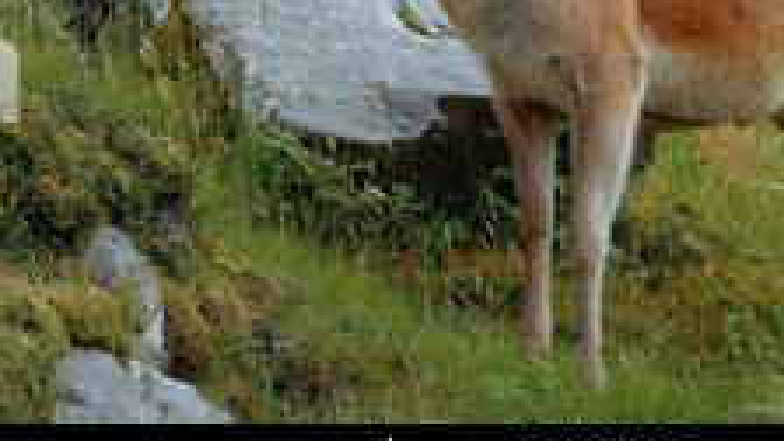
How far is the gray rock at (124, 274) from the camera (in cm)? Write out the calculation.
Edges: (93, 232), (166, 361)
Physical size: about 35.9 cm
Apparent size = sqrt((166 - 93)^2 + (361 - 232)^2) = 148 px
Focal length: about 3690 px
Depth = focal length * physical size / apparent size = 3690 * 35.9 / 148 = 895.1 cm
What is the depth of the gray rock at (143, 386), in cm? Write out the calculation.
Edges: (53, 415), (234, 419)
Physical size: about 41.0 cm
Apparent size = sqrt((234 - 53)^2 + (419 - 415)^2) = 181 px
Depth = focal length * physical size / apparent size = 3690 * 41.0 / 181 = 835.9 cm
